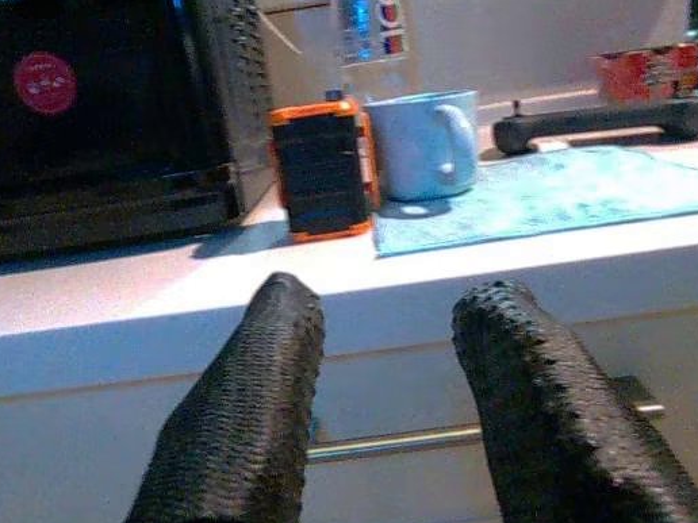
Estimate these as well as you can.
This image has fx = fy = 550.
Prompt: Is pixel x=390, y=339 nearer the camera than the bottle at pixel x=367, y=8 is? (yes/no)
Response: yes

